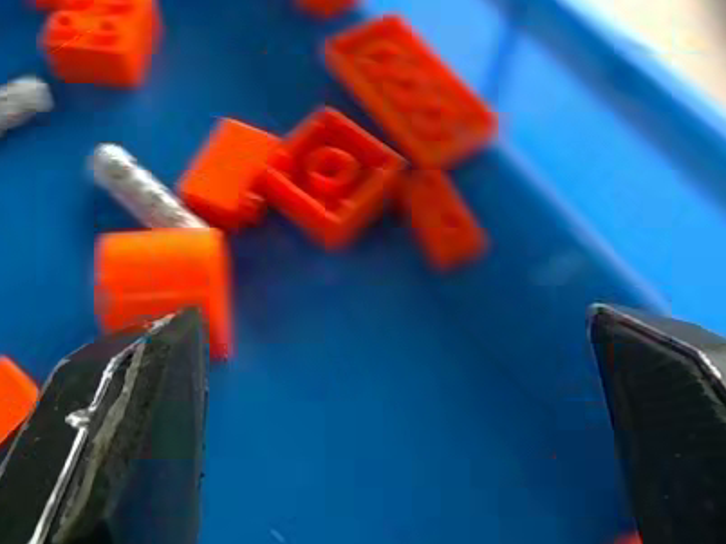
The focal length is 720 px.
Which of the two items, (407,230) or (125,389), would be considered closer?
(125,389)

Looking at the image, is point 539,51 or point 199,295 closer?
point 199,295

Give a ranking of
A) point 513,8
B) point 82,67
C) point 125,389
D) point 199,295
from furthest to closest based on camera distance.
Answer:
point 82,67, point 513,8, point 199,295, point 125,389

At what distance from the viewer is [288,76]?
0.249 meters

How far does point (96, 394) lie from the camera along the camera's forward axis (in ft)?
0.227

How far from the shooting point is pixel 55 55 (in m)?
0.235

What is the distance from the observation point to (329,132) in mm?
217

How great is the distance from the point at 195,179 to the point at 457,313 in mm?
87

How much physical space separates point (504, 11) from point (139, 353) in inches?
6.75

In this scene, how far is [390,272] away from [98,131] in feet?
0.364

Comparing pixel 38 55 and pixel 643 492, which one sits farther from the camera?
pixel 38 55

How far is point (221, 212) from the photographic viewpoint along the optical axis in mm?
210

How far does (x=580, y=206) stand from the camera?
22.2cm

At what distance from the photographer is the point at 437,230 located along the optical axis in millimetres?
213

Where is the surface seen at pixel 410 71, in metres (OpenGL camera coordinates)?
(0.016, 0.067, -0.239)

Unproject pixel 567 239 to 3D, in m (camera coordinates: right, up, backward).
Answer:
(0.063, 0.010, -0.222)

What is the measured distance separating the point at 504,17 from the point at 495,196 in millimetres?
54

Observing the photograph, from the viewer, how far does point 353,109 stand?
243 millimetres

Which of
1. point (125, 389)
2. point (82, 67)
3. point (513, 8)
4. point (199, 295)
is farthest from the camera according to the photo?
point (82, 67)

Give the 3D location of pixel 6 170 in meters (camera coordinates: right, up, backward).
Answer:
(-0.118, 0.033, -0.227)

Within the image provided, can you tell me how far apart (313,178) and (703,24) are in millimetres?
170

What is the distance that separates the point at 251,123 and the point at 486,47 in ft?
0.263

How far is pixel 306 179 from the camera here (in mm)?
212
